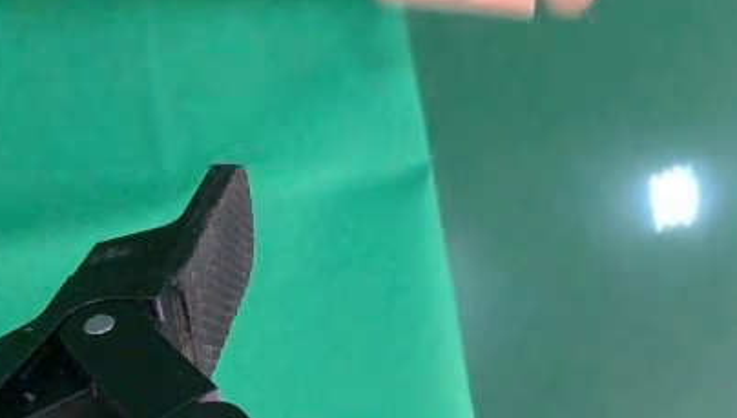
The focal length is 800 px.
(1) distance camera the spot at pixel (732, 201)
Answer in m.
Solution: Approximately 0.603 m.
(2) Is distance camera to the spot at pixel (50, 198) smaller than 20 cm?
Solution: no
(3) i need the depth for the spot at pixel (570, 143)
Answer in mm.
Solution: 528 mm from the camera.
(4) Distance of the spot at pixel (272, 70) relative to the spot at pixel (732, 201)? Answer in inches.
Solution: Estimated: 15.1 in.
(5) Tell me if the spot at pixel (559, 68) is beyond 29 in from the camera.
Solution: no
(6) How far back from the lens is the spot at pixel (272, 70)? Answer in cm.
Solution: Its depth is about 43.7 cm.
